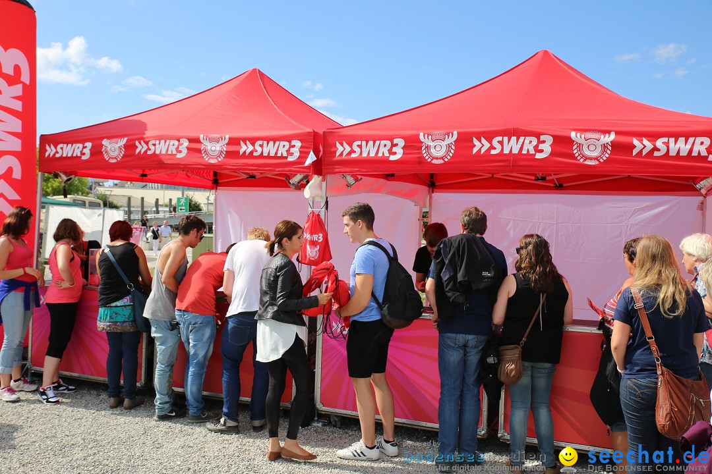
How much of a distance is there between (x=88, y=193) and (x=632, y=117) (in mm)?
60127

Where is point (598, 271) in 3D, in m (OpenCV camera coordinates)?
(2.74, 0.39, 5.80)

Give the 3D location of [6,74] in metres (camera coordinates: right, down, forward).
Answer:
(-3.23, -1.50, 4.74)

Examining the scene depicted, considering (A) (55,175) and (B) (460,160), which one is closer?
(B) (460,160)

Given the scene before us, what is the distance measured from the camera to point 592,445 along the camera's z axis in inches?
128

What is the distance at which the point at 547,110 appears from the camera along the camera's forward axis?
3.76 m

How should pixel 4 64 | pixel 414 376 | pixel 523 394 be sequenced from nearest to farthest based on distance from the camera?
pixel 523 394, pixel 414 376, pixel 4 64

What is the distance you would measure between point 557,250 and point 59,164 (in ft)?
17.2

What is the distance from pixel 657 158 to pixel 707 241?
60 cm

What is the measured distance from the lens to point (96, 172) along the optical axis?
5160 mm

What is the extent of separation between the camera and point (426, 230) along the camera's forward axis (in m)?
5.04

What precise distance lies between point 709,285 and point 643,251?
1.42ft

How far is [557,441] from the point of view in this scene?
3.33m

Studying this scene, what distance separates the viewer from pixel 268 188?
7.21 metres

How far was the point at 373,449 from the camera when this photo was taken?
3281mm

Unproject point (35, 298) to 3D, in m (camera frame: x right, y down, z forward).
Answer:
(-2.78, 0.54, 4.47)

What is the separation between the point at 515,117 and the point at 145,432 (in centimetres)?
344

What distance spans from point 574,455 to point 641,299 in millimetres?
1335

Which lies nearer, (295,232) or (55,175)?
(295,232)

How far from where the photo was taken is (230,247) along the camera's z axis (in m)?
3.94

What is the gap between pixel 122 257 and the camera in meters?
3.96

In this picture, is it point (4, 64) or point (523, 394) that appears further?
point (4, 64)

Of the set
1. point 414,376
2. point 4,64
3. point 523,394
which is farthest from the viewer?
point 4,64
